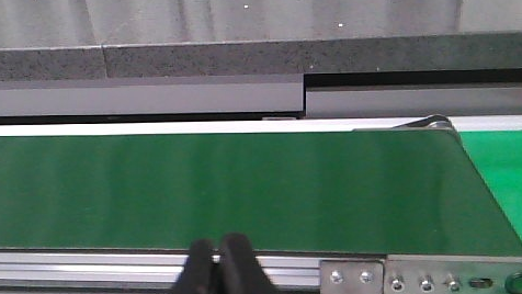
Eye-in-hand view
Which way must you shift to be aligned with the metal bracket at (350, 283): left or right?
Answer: Right for the metal bracket at (350, 283).
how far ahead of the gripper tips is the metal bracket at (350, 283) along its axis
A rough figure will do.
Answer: Around 14 cm to go.
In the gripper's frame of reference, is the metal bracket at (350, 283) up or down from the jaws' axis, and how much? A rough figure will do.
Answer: Go 11 cm down.
